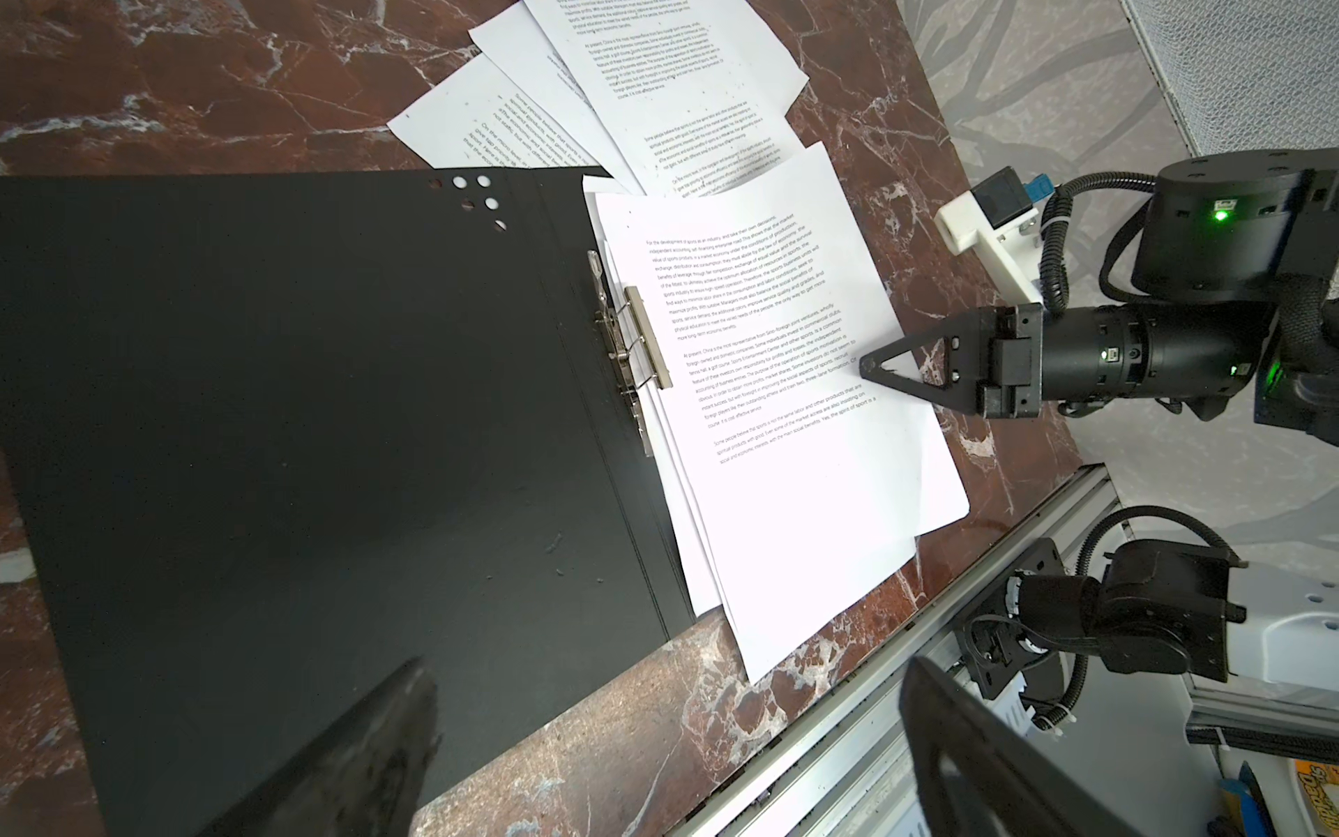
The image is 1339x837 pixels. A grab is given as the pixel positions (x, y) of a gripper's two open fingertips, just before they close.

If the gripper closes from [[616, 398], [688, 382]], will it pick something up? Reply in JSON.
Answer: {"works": true}

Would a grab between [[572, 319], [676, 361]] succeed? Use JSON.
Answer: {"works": true}

